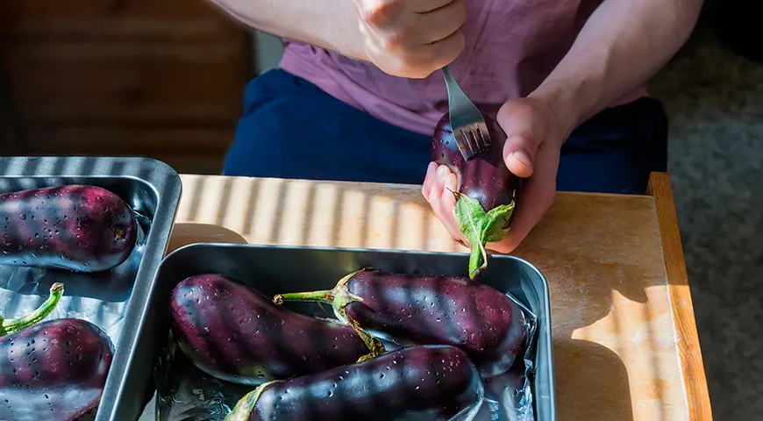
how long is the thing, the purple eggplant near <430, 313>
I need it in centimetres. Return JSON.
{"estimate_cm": 23}
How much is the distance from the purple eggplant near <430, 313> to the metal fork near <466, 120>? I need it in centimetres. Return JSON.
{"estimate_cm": 22}
